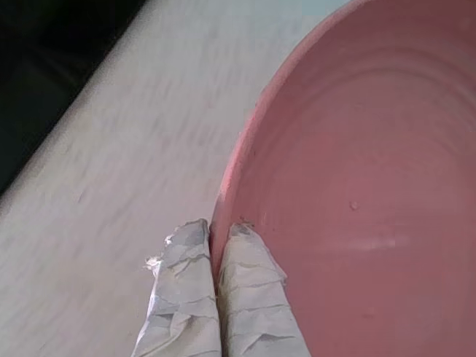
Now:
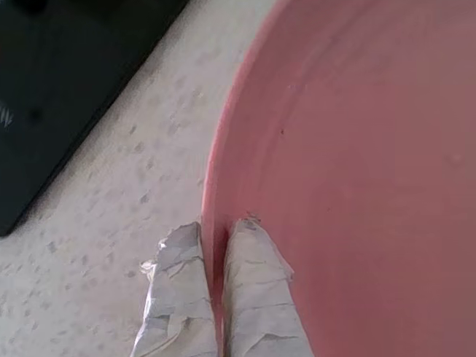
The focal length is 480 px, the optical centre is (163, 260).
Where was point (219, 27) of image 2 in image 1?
[129, 71]
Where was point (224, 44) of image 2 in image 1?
[133, 82]
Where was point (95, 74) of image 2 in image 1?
[40, 105]
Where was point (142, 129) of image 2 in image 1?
[78, 144]
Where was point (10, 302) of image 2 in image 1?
out of view
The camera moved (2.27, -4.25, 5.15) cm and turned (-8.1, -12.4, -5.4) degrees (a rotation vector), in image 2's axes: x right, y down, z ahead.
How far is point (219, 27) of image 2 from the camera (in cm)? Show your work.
In image 1: (129, 71)
Lens distortion: small
Without the rotation = (129, 71) rotated by (8.1, 12.4, 5.4) degrees = (258, -13)
Parallax in y = -13 - 27 = -40 px
Pixels from centre = -13 - 260 = -273 px
Depth = (focal length * move down - pixels from centre * move ahead) / parallax = (480 * (-4.25) - (-273) * 5.15) / (-40) = (-2040 - (-1405.95)) / (-40) = -634.05 / (-40) = 15.9 cm
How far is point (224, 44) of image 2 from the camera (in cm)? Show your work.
In image 1: (133, 82)
Lens distortion: small
Without the rotation = (133, 82) rotated by (8.1, 12.4, 5.4) degrees = (261, -1)
Parallax in y = -1 - 44 = -45 px
Pixels from centre = -1 - 260 = -261 px
Depth = (focal length * move down - pixels from centre * move ahead) / parallax = (480 * (-4.25) - (-261) * 5.15) / (-45) = (-2040 - (-1344.15)) / (-45) = -695.85 / (-45) = 15.5 cm
